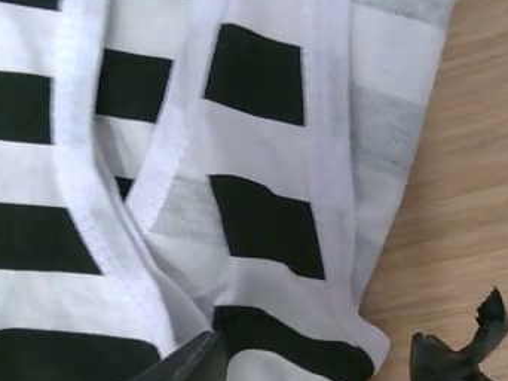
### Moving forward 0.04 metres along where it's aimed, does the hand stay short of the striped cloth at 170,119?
yes

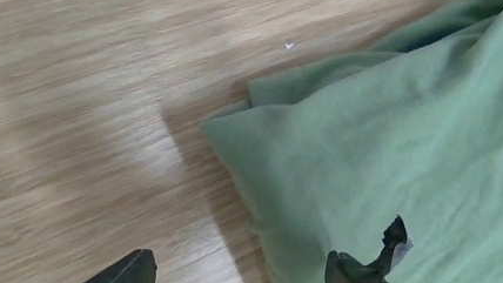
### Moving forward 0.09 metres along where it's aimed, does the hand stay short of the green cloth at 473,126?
no

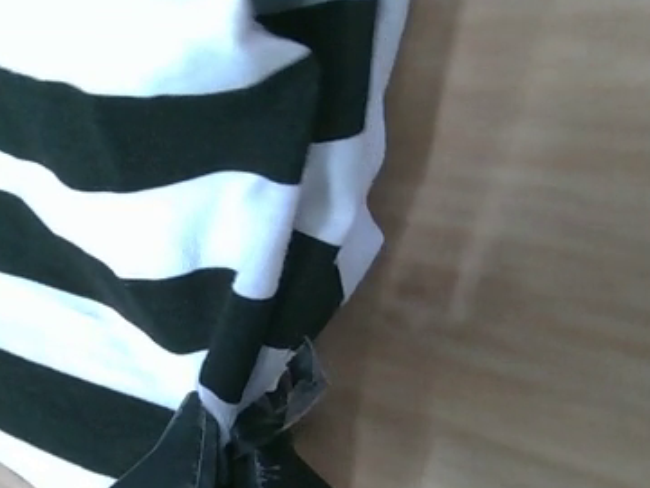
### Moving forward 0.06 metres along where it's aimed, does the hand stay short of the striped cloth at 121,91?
no

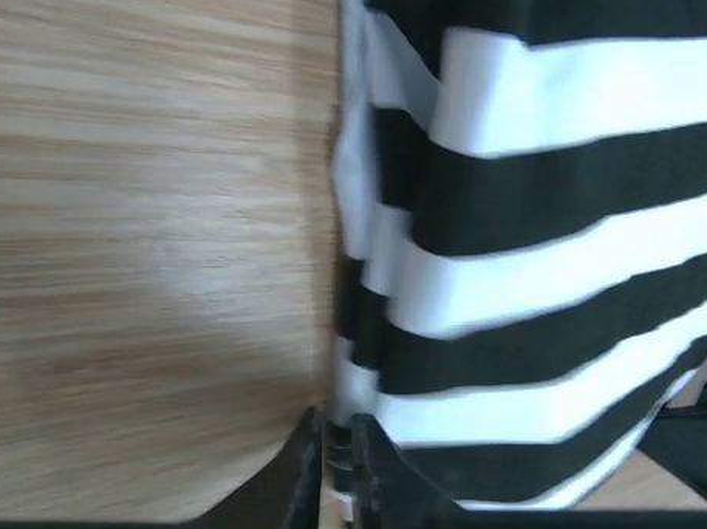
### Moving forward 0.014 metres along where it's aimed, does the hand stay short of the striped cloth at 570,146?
yes

